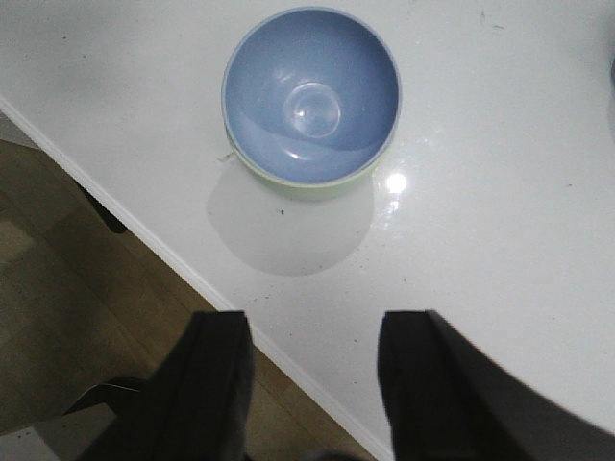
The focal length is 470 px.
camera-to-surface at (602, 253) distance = 37 centimetres.
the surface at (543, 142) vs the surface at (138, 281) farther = The surface at (138, 281).
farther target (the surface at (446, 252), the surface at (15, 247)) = The surface at (15, 247).
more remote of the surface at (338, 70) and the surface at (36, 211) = The surface at (36, 211).
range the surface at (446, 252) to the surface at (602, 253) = 12 centimetres.
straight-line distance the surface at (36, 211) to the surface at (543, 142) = 118 centimetres.
